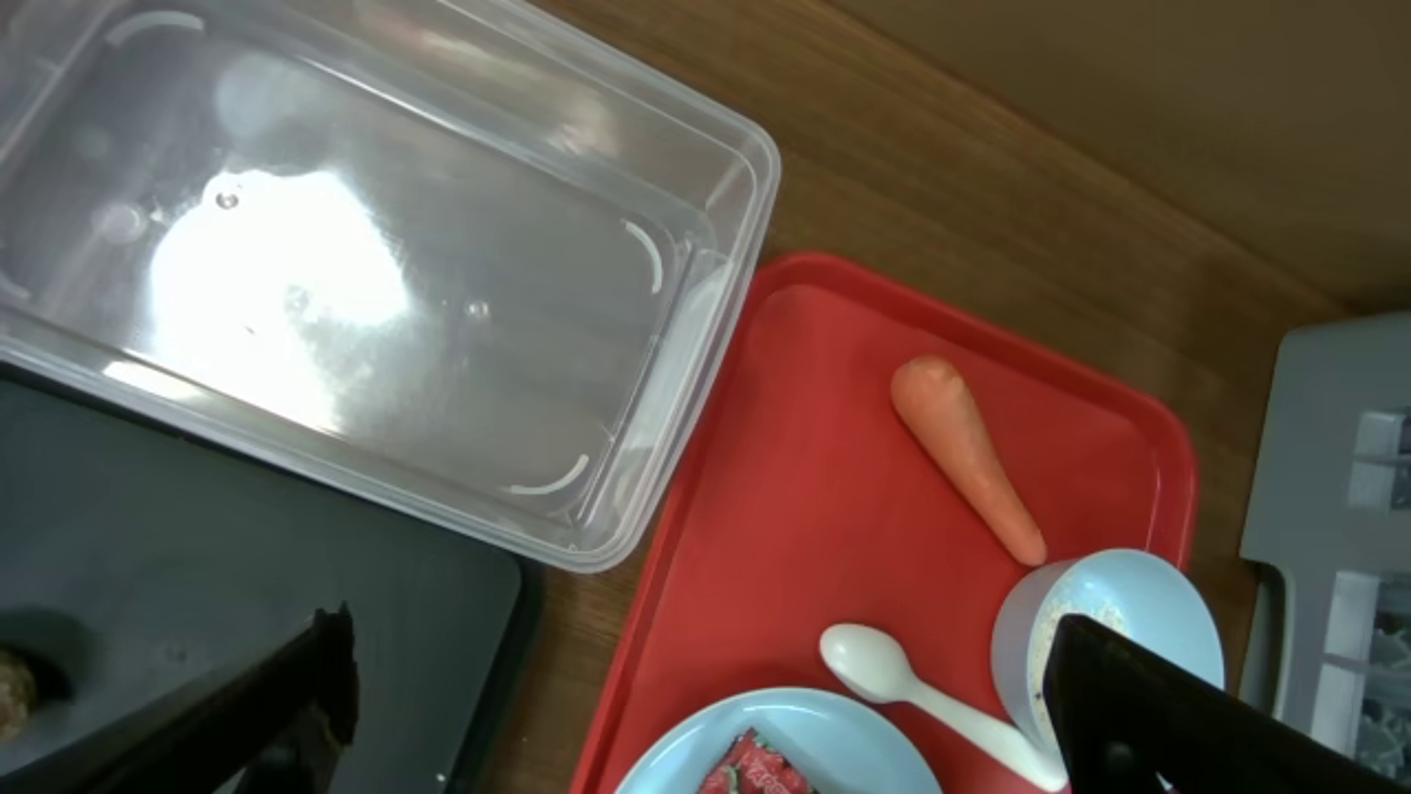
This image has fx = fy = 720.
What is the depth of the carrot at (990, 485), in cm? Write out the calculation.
True size ≈ 13.1 cm
Edges: (909, 364), (1041, 562)
Size in pixels = sqrt((1041 - 909)^2 + (562 - 364)^2) = 238 px
Distance = focal length * true size / size in pixels = 720 * 13.1 / 238 = 39.6 cm
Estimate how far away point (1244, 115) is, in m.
0.389
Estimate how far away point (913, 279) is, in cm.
41.1
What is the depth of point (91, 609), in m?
0.290
